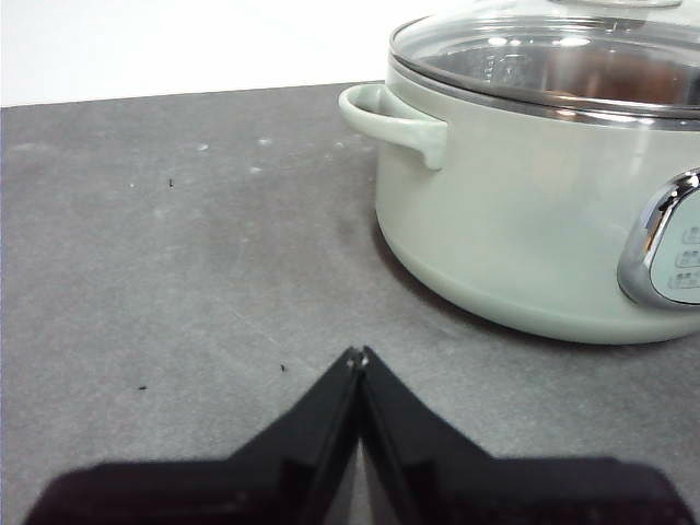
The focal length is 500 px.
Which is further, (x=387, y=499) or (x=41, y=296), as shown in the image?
(x=41, y=296)

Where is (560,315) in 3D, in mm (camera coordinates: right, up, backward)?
(100, -26, -246)

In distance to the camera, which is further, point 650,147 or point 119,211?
point 119,211

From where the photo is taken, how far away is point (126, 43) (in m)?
0.631

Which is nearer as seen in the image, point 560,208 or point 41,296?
point 560,208

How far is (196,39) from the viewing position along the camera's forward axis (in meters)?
0.649

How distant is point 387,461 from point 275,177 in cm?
40.4

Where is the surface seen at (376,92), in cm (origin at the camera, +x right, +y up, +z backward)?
(1.1, 9.7, -28.2)

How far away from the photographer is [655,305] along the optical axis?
0.230 m

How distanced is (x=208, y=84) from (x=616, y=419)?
0.638 m

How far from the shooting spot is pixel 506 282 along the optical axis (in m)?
0.250

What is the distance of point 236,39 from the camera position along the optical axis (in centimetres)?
66.1

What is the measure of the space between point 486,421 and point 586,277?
0.084 meters

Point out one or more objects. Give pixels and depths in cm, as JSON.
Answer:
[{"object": "pot", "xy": [513, 231], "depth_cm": 23.4}]

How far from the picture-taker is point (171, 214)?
1.333 ft

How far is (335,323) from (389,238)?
6.3 centimetres

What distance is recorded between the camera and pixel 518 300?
0.251m

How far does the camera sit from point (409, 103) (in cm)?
25.4
